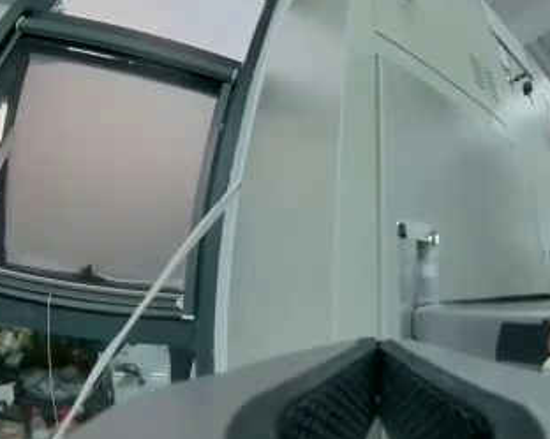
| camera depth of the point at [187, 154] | 95 centimeters. |
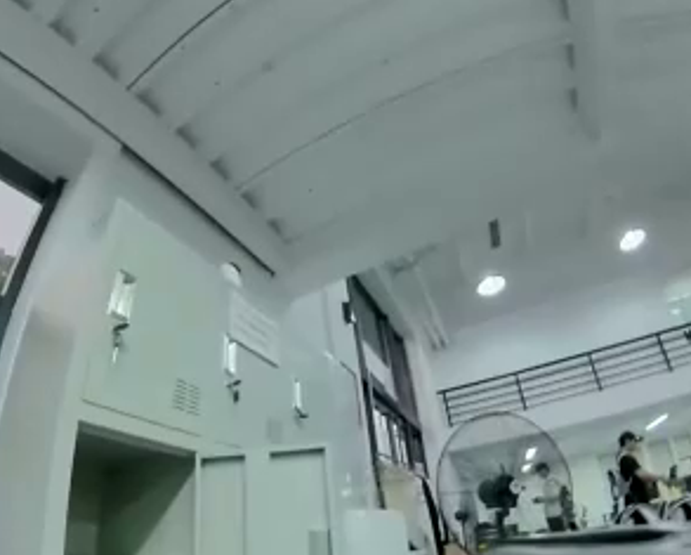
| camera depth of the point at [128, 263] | 62 centimeters. |
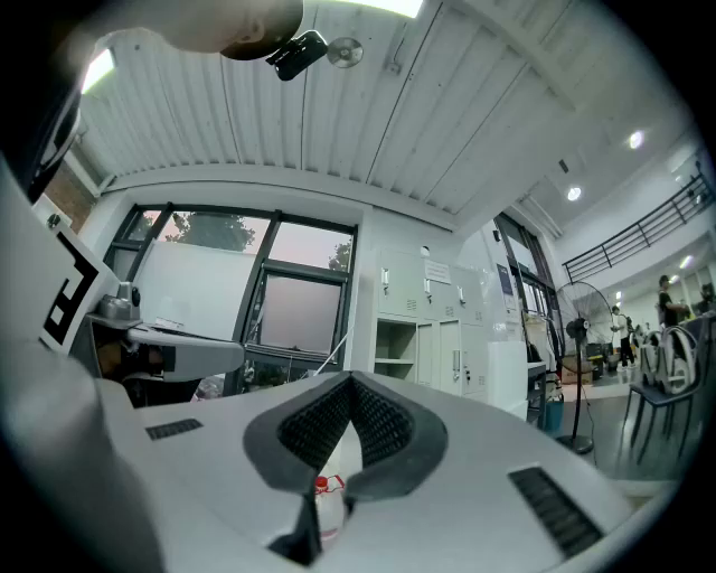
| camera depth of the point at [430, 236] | 183 centimeters. |
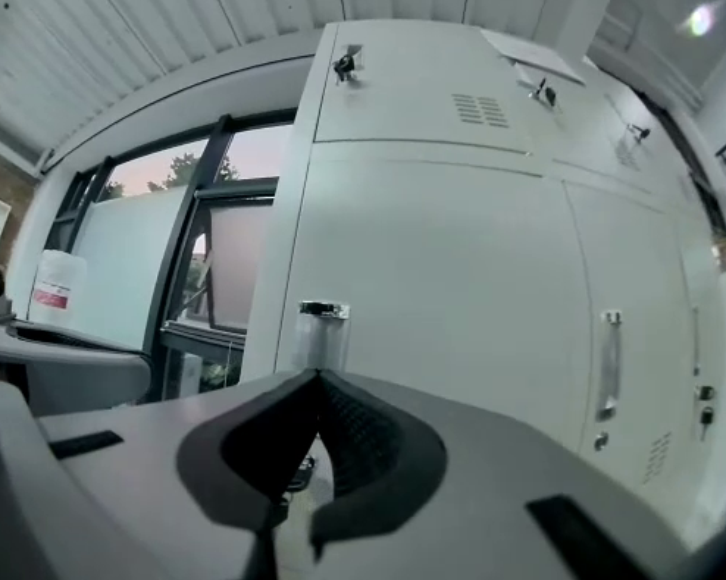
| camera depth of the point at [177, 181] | 109 centimeters. |
